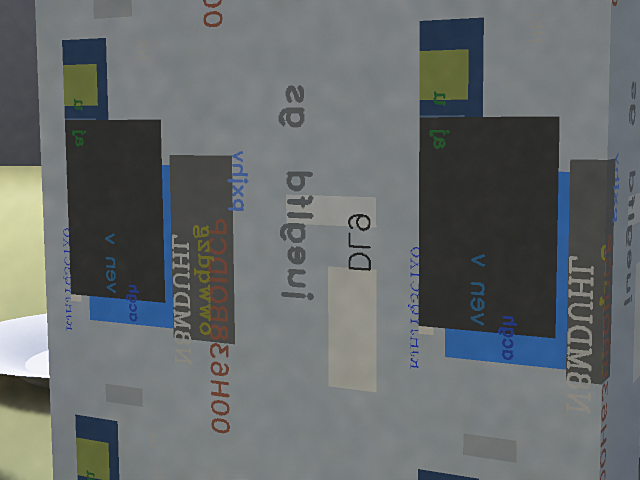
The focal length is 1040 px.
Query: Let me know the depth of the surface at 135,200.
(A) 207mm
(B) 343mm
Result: B
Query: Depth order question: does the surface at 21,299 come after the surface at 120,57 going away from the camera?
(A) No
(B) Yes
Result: B
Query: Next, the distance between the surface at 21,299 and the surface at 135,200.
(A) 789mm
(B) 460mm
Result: B
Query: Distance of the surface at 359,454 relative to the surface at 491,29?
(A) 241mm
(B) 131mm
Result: B
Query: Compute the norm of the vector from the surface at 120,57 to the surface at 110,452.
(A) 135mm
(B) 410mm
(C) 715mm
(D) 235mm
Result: A
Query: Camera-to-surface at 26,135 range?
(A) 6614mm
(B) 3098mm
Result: B
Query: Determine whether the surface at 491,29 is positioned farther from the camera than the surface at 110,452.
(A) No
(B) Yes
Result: A
